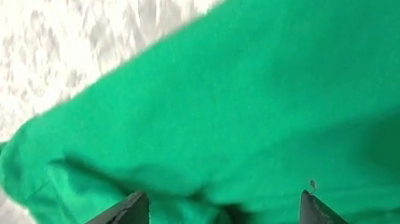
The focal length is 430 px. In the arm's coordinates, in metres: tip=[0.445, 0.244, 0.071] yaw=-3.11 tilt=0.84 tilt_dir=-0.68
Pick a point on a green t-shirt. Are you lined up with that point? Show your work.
Green t-shirt: pixel (369, 58)
Going straight down, the gripper lands at: (300, 163)
Error right in the picture ≈ 0.026 m
Error up in the picture ≈ 0.047 m
Picture right, in the arm's axes = (cos(yaw), sin(yaw)) = (cos(-3.11), sin(-3.11)) = (-1.000, -0.032)
Picture up, in the arm's axes = (-sin(yaw), cos(yaw)) = (0.032, -1.000)
Move = error right × picture right + error up × picture up = 0.026 × (-1.000, -0.032) + 0.047 × (0.032, -1.000) = (-0.024, -0.048) m
Goal = tip + move = (0.445, 0.244) + (-0.024, -0.048) = (0.421, 0.196) m
Length of the move = √((-0.024)² + (-0.048)²) = 0.054 m
Lined up (within 0.02 m)? 0.054 ≥ 0.02, so no
